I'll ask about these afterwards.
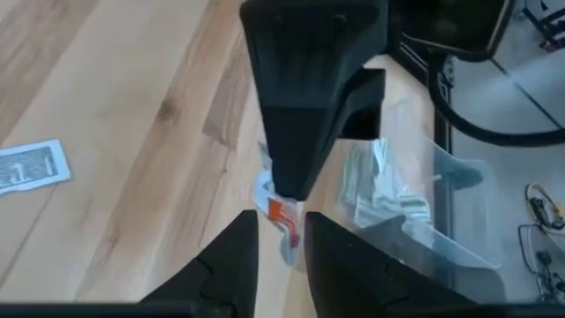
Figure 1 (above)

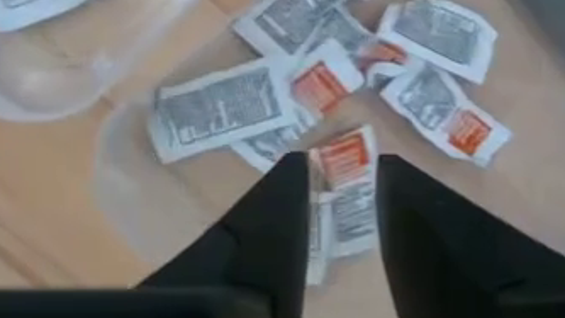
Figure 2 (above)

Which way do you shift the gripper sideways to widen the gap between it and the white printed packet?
Left.
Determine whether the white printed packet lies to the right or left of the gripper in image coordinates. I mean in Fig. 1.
Left.
